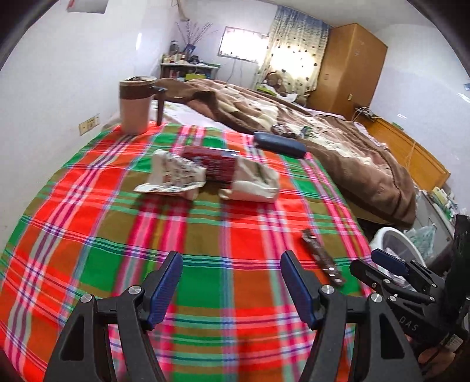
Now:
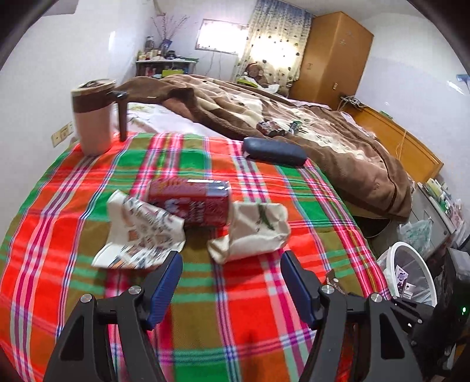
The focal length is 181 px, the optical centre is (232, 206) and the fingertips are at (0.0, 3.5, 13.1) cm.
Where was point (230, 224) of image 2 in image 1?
[235, 171]
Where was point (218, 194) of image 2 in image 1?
[230, 156]
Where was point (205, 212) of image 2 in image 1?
[220, 167]
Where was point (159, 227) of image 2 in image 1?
[187, 171]
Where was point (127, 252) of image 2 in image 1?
[161, 187]
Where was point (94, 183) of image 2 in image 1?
[134, 151]
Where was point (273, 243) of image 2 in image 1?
[265, 192]
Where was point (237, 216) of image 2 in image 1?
[240, 164]
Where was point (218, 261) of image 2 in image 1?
[225, 198]
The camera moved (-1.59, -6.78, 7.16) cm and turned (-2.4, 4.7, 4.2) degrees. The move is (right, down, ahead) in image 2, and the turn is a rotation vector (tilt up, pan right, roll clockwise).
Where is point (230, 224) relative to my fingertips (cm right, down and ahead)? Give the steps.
Match in image 1: (235, 171)
Lens distortion: small
Without the rotation = (235, 171) rotated by (2.4, -4.7, -4.2) degrees = (217, 163)
Shift in y = 163 - 224 = -61 px
Pixels from centre = 163 - 206 = -43 px
Depth = (focal length × move down - pixels from centre × move ahead) / shift = (181 × (-6.78) - (-43) × 7.16) / (-61) = (-1227.18 - (-307.88)) / (-61) = -919.3 / (-61) = 15.1 cm
Right of the camera = (x - centre x) × depth / focal length = (230 - 232) × 15.1 / 181 = -0.2 cm
Down from the camera = (y - centre y) × depth / focal length = (224 - 206) × 15.1 / 181 = 1.5 cm
From the fingertips = (right, down, depth) - fingertips = (-0.2, 1.5, 15.1) - (0.0, 3.5, 13.1) = (-0.2, -2.0, 2.0) cm
Between the fingers? no
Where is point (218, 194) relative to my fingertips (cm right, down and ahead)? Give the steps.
Match in image 1: (230, 156)
Lens distortion: small
Without the rotation = (230, 156) rotated by (2.4, -4.7, -4.2) degrees = (211, 148)
Shift in y = 148 - 194 = -46 px
Pixels from centre = 148 - 206 = -58 px
Depth = (focal length × move down - pixels from centre × move ahead) / shift = (181 × (-6.78) - (-58) × 7.16) / (-46) = (-1227.18 - (-415.28)) / (-46) = -811.9 / (-46) = 17.6 cm
Right of the camera = (x - centre x) × depth / focal length = (218 - 232) × 17.6 / 181 = -1.4 cm
Down from the camera = (y - centre y) × depth / focal length = (194 - 206) × 17.6 / 181 = -1.2 cm
From the fingertips = (right, down, depth) - fingertips = (-1.4, -1.2, 17.6) - (0.0, 3.5, 13.1) = (-1.4, -4.7, 4.5) cm
Between the fingers? no
